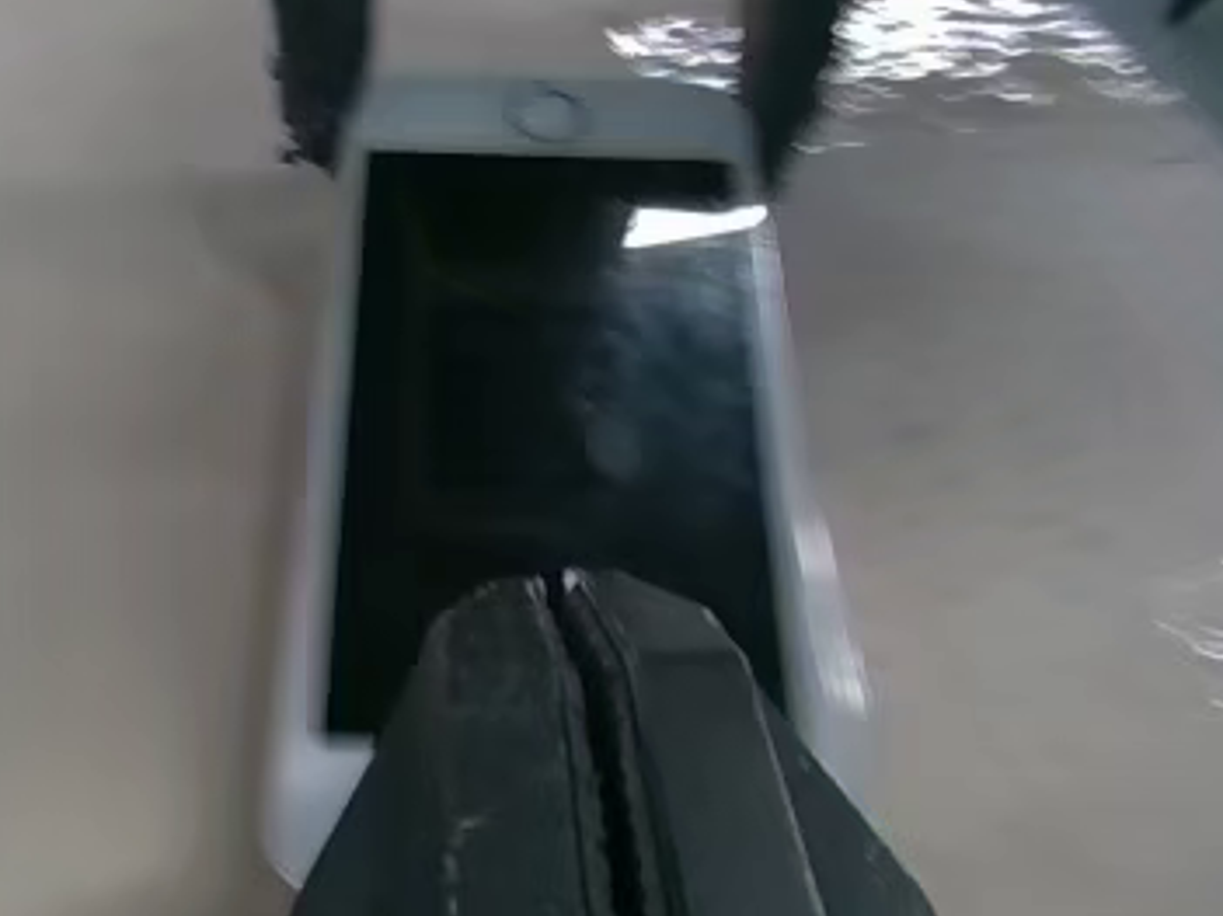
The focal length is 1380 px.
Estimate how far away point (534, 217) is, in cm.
17.0
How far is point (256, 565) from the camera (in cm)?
16.9
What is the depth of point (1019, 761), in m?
0.150
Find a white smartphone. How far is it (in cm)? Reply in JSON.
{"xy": [552, 388], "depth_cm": 15.4}
